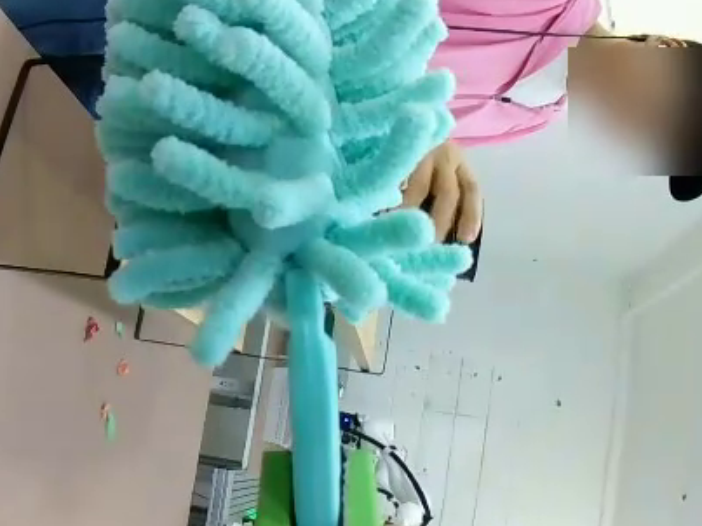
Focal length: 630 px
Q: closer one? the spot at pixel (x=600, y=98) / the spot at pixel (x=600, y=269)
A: the spot at pixel (x=600, y=98)
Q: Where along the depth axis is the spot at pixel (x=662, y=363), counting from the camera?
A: 3.29 m
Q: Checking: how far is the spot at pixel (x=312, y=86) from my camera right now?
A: 0.12 m
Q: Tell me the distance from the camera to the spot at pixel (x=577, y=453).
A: 4.00 m
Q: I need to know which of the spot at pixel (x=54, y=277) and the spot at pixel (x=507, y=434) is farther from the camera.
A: the spot at pixel (x=507, y=434)
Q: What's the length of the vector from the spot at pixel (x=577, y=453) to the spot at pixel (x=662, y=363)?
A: 1.05 m
